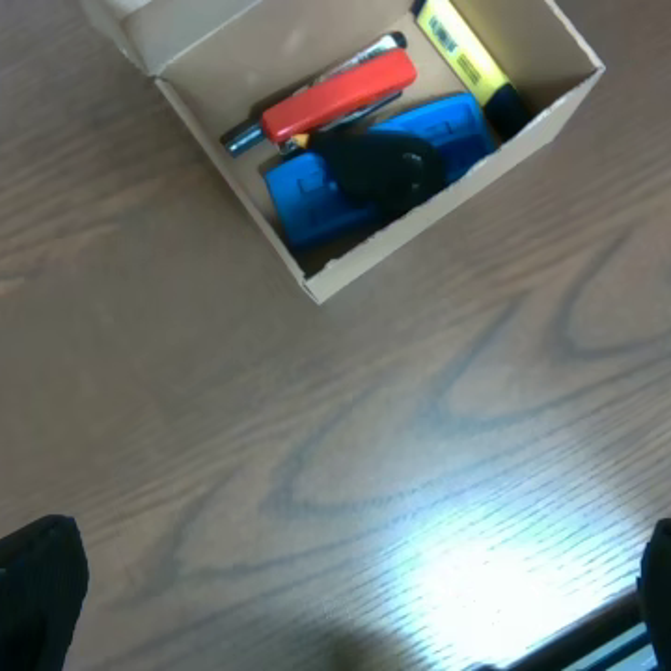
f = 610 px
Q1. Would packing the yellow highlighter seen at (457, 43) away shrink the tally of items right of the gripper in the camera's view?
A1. Yes

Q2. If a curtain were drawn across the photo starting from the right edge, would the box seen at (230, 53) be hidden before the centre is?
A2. No

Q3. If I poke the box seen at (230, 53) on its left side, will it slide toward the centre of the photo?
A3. Yes

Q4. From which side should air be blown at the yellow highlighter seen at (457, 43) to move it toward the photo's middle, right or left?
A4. Right

